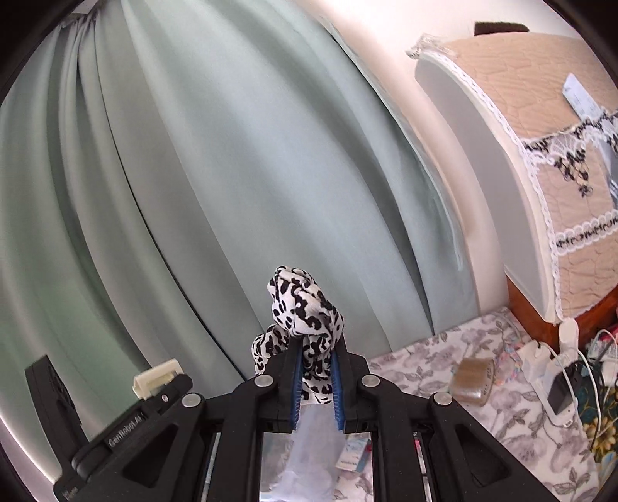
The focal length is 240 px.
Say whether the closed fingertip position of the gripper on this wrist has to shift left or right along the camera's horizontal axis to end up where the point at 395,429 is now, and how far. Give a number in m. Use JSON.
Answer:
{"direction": "right", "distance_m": 0.022}

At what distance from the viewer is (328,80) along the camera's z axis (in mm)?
320

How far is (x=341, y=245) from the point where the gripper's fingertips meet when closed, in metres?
0.33

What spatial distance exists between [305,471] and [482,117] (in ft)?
1.87

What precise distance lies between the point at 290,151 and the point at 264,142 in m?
0.06

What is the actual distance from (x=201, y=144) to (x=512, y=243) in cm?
61.2

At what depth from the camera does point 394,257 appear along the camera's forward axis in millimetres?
426

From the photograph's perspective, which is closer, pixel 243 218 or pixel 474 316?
pixel 243 218

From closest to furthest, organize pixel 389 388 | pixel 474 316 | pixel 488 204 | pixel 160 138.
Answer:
pixel 389 388 < pixel 488 204 < pixel 160 138 < pixel 474 316

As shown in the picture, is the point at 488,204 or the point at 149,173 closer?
the point at 488,204

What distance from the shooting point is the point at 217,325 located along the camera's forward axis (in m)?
0.52

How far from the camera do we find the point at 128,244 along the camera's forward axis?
15.57 inches

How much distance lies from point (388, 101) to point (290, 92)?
16.7 centimetres

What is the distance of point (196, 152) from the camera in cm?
37.7

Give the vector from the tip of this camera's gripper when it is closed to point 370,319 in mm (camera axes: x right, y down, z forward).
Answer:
(130, 70, 394)

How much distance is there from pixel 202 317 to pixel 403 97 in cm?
65.1

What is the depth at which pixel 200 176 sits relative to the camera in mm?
396

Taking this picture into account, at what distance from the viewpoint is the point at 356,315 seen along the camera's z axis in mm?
521

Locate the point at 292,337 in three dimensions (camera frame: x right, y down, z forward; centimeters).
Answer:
(-1.0, 3.1, 10.9)

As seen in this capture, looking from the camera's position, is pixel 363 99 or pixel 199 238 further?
pixel 199 238

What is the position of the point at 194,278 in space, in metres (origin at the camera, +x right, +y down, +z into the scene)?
(-0.267, 0.014, 0.490)

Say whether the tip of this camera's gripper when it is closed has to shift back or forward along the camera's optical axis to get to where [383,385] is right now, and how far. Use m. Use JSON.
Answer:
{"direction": "back", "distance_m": 0.056}

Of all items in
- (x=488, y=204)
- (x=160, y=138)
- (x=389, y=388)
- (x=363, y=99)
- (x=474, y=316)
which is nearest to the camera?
(x=389, y=388)

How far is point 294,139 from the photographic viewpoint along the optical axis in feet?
1.20

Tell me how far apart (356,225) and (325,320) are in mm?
331

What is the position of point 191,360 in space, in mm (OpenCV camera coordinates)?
(-275, 199, 459)

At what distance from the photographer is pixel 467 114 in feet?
0.79
